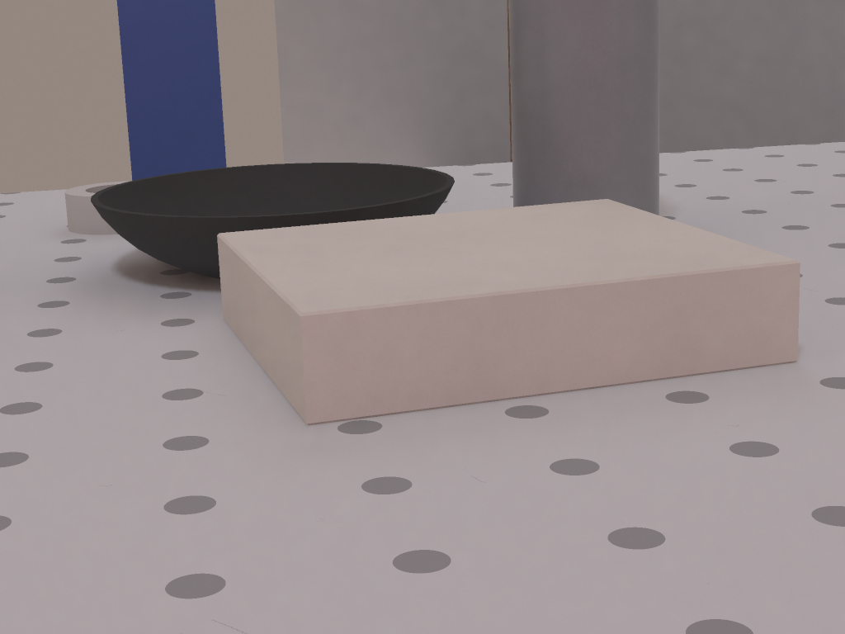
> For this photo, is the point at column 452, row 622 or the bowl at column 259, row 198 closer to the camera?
The point at column 452, row 622.
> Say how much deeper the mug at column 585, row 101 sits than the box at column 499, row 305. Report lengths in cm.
19.8 cm.
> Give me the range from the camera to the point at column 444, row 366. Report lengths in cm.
39.6 cm.
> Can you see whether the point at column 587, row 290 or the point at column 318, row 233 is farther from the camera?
The point at column 318, row 233.
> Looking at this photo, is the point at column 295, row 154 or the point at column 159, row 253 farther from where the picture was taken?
The point at column 295, row 154.
